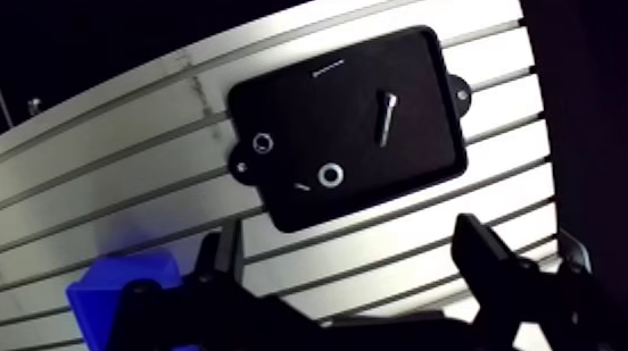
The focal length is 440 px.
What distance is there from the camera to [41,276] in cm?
44.6

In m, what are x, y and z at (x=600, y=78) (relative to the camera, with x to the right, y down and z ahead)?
(1.101, -0.363, 1.377)

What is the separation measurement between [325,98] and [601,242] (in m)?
1.754

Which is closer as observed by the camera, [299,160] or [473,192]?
[299,160]

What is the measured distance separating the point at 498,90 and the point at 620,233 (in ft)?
5.561

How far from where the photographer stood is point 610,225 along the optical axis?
5.116 feet

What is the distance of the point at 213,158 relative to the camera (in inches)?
16.16

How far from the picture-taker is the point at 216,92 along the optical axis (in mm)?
392

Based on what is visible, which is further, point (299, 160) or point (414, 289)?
point (414, 289)

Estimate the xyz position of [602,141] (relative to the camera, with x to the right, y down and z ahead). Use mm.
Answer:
(1146, -133, 1448)

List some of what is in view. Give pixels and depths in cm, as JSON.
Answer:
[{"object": "silver round washer", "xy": [331, 173], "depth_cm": 41.6}, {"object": "small silver hex nut", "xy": [263, 142], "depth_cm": 40.0}]

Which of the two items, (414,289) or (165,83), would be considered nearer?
(165,83)

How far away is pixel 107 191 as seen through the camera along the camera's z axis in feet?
1.358

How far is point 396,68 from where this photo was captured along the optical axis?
0.391 m

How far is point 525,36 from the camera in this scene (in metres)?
0.392

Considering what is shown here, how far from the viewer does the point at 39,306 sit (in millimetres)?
453

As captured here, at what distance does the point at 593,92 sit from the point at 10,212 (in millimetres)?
1756

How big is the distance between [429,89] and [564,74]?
128.8 centimetres
